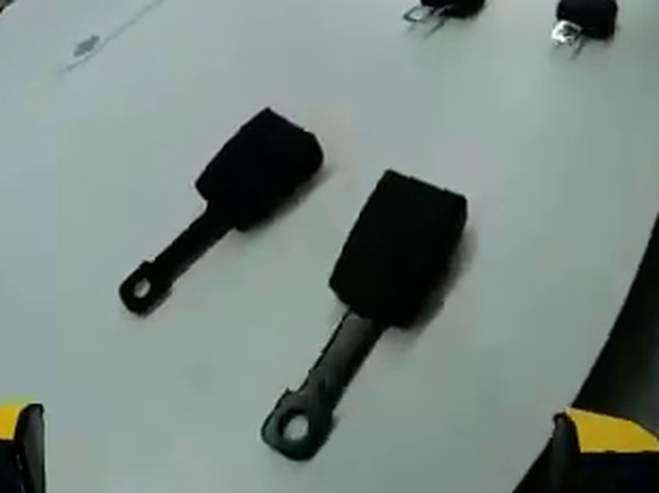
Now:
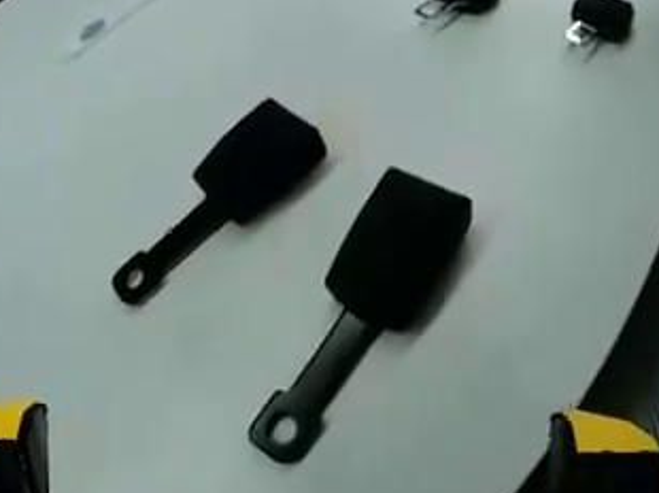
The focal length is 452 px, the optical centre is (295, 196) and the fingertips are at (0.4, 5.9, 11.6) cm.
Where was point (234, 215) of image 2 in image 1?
[237, 223]
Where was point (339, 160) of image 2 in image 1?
[336, 165]
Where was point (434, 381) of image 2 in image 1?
[438, 377]
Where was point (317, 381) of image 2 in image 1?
[326, 379]
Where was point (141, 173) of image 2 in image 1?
[140, 183]
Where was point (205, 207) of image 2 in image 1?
[207, 215]
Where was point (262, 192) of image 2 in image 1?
[263, 199]
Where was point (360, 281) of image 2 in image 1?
[362, 281]
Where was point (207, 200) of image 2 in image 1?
[209, 209]
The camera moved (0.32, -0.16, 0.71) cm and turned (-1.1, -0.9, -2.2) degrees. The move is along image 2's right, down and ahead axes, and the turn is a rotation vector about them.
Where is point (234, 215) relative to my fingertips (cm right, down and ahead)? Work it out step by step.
In image 1: (237, 223)
Lens distortion: small
Without the rotation = (237, 223) rotated by (1.1, 0.9, 2.2) degrees = (243, 212)
Parallax in x = 243 - 234 = 9 px, too small to triangulate
Estimated depth ≈ 26.4 cm
Right of the camera = (x - centre x) * depth / focal length = (234 - 295) * 26.4 / 452 = -3.6 cm
Down from the camera = (y - centre y) * depth / focal length = (215 - 196) * 26.4 / 452 = 1.1 cm
Offset = (right, down, depth) - fingertips = (-3.6, 1.1, 26.4) - (0.4, 5.9, 11.6) = (-4.0, -4.8, 14.8) cm
Would closing now pinch that exact spot? no
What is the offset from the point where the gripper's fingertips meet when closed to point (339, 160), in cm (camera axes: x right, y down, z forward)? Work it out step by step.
In image 1: (336, 165)
Lens distortion: small
Without the rotation = (336, 165) rotated by (1.1, 0.9, 2.2) degrees = (345, 158)
Parallax in x = 345 - 339 = 6 px, too small to triangulate
Estimated depth ≈ 27.9 cm
Right of the camera = (x - centre x) * depth / focal length = (339 - 295) * 27.9 / 452 = 2.7 cm
Down from the camera = (y - centre y) * depth / focal length = (160 - 196) * 27.9 / 452 = -2.2 cm
Offset = (right, down, depth) - fingertips = (2.7, -2.2, 27.9) - (0.4, 5.9, 11.6) = (2.3, -8.1, 16.3) cm
Would closing now pinch that exact spot? no
